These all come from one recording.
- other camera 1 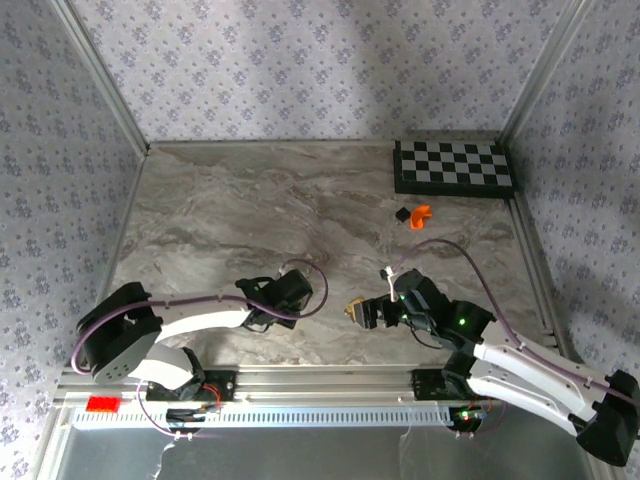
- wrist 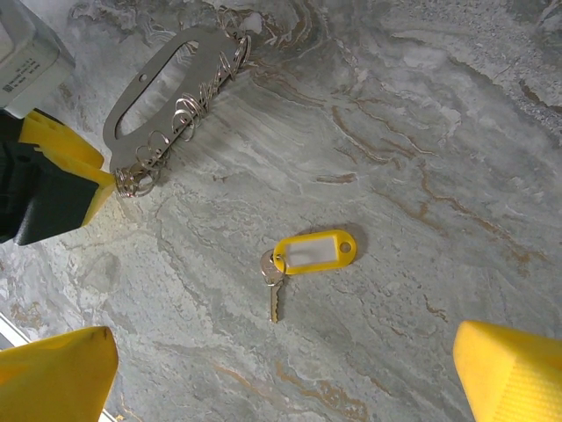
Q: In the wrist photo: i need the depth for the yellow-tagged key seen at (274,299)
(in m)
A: 0.201 meters
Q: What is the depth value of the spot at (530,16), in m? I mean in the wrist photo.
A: 0.194 meters
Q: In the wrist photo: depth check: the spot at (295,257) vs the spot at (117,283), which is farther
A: the spot at (117,283)
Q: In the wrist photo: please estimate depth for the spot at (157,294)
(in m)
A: 0.229 meters
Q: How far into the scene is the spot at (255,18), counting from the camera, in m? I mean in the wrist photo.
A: 0.264 meters
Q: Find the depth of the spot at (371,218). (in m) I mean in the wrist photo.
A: 0.195 meters
